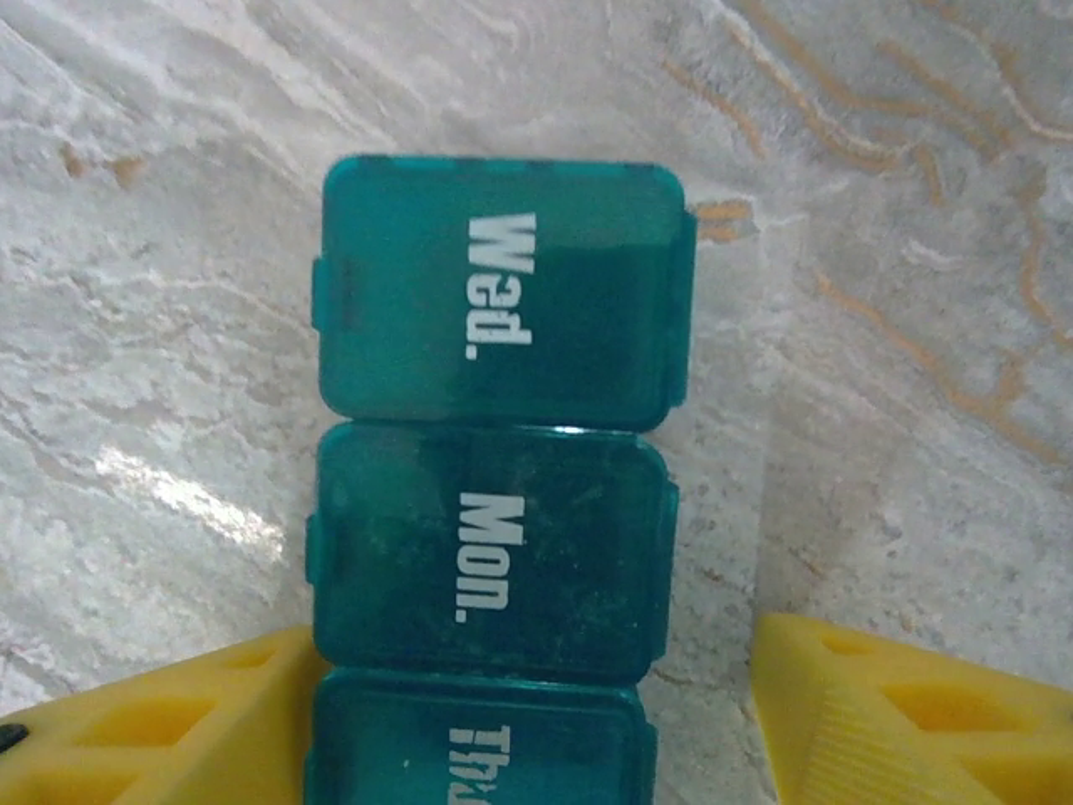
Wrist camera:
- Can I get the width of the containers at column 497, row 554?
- 0.03 metres
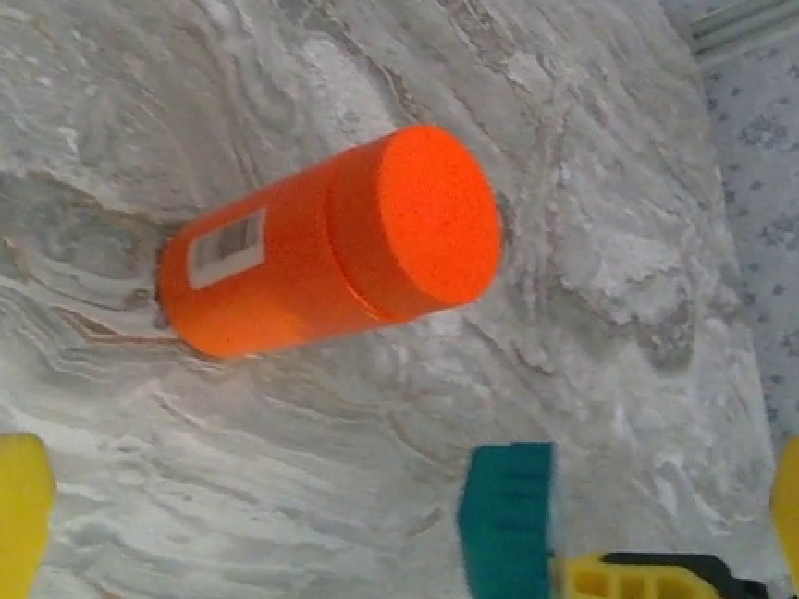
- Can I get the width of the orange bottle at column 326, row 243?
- 0.05 metres
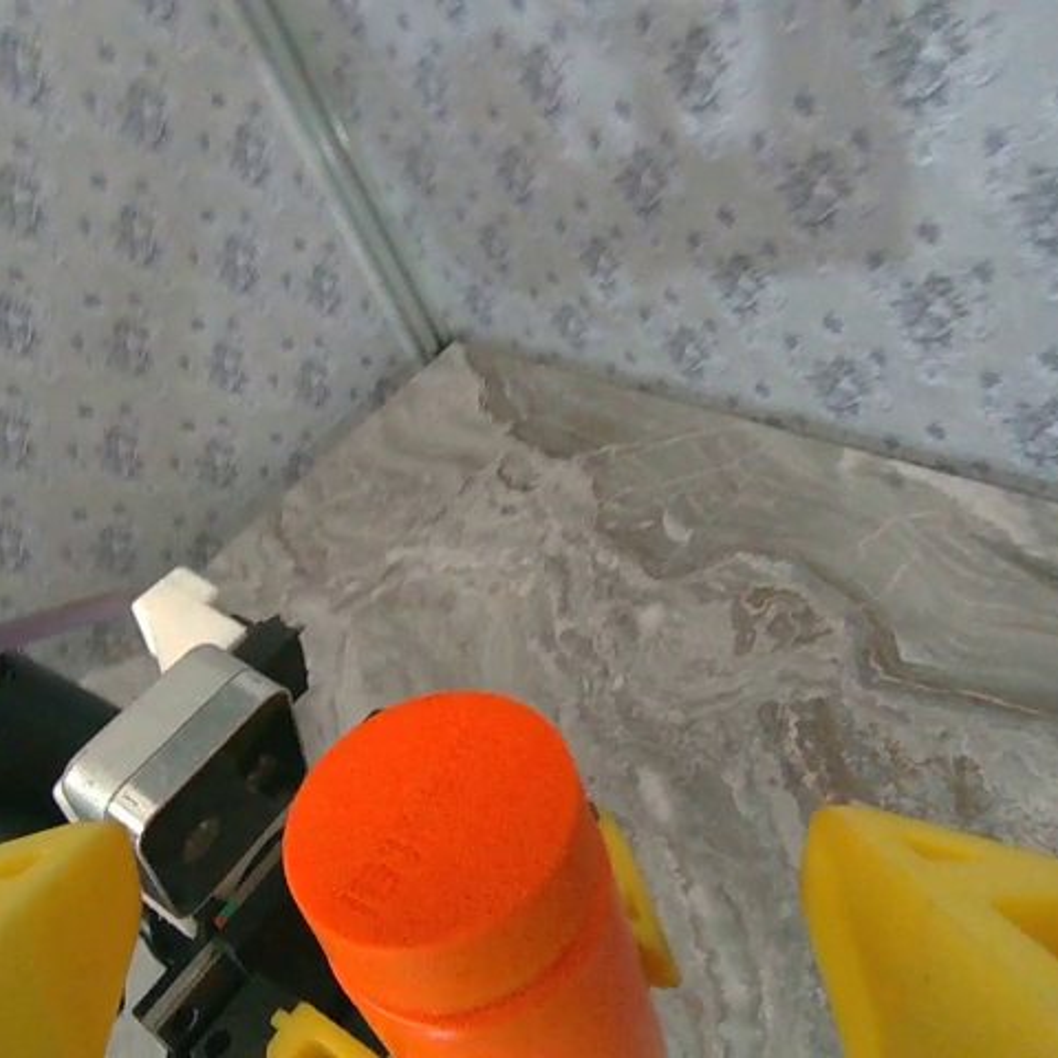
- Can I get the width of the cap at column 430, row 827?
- 0.04 metres
